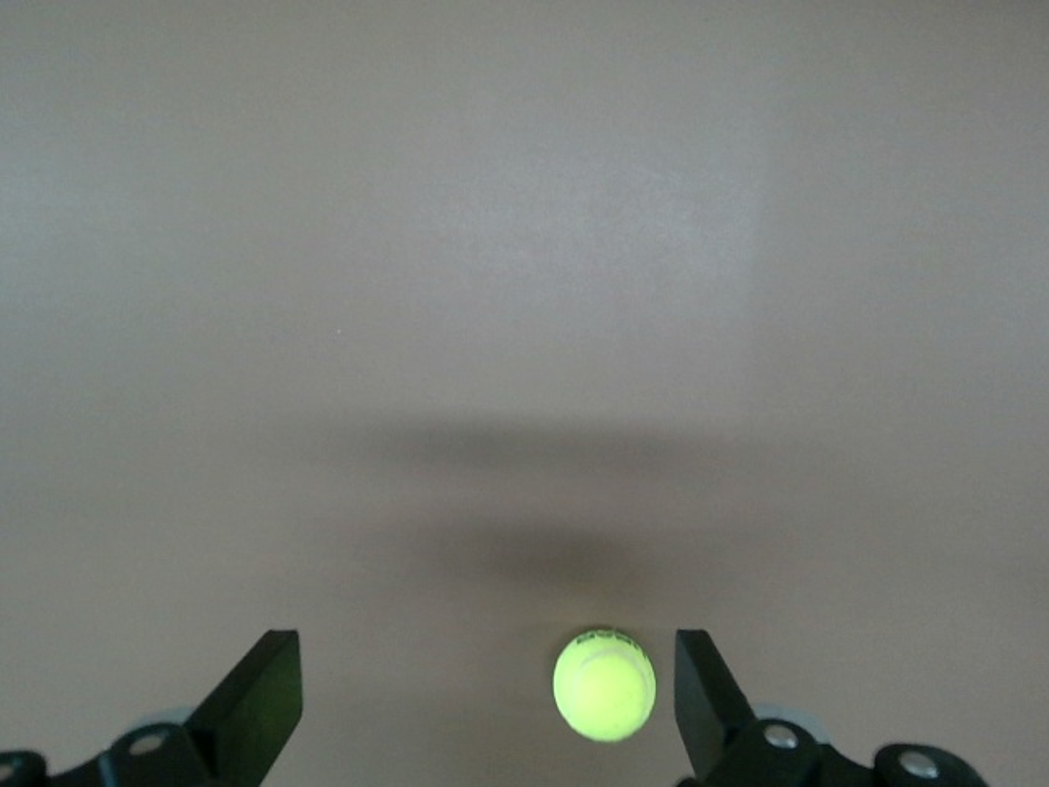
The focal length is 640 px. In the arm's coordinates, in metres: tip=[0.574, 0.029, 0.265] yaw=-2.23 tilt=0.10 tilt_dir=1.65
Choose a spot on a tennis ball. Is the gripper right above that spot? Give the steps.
Tennis ball: pixel (605, 684)
Where the gripper would land: (544, 432)
Offset right in the image: about 0.038 m
Offset up in the image: about -0.147 m
Image right, in the arm's axes = (cos(yaw), sin(yaw)) = (cos(-2.23), sin(-2.23)) = (-0.612, -0.790)
Image up, in the arm's axes = (-sin(yaw), cos(yaw)) = (0.790, -0.612)
Move = offset right * image right + offset up * image up = 0.038 * (-0.612, -0.790) + (-0.147) * (0.790, -0.612) = (-0.139, 0.060) m
Target = tip + move = (0.574, 0.029) + (-0.139, 0.060) = (0.435, 0.089) m
Distance to move = sqrt((-0.139)^2 + 0.060^2) = 0.151 m
Lined up (within 0.02 m)? 0.151 >= 0.02, so no
